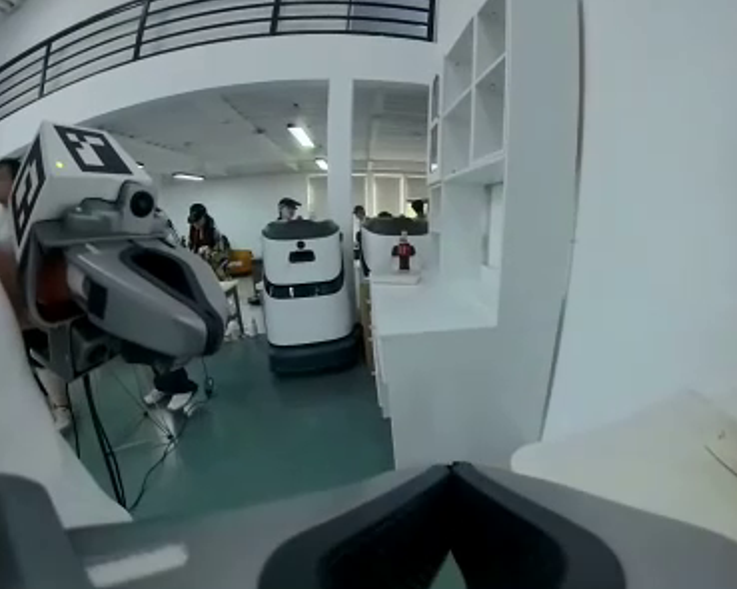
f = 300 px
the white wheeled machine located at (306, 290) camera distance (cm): 253
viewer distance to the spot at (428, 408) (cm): 106
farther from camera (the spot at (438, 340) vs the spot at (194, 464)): spot at (194, 464)
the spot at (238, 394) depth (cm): 241
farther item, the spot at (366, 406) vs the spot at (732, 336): spot at (366, 406)
